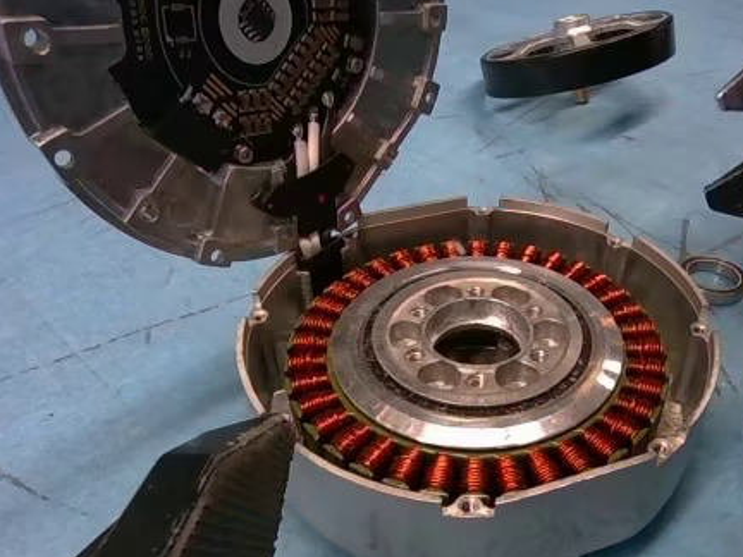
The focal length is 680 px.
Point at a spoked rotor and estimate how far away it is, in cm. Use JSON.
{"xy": [578, 54], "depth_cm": 26.2}
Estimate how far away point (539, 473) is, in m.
0.118
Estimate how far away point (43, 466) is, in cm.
14.9
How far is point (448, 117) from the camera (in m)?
0.290
